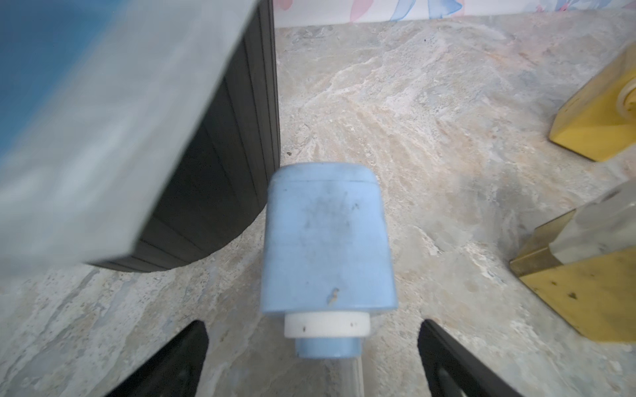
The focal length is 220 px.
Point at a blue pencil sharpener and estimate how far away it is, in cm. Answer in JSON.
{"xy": [326, 241], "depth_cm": 8.7}
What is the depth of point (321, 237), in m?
0.088
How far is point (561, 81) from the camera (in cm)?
27.2
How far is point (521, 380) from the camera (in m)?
0.132
